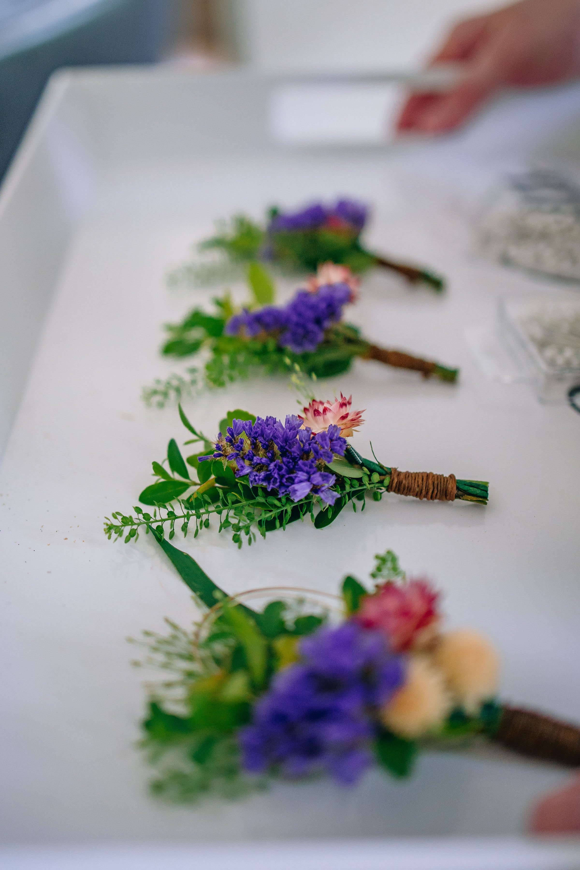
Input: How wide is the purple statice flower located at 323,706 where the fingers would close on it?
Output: Approx. 2.8 centimetres.
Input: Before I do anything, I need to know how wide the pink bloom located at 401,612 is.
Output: Approx. 2.0 centimetres.
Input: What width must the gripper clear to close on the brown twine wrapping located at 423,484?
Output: Approx. 0.9 centimetres.
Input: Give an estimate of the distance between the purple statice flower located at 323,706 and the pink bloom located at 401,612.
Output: Approx. 3.0 centimetres.
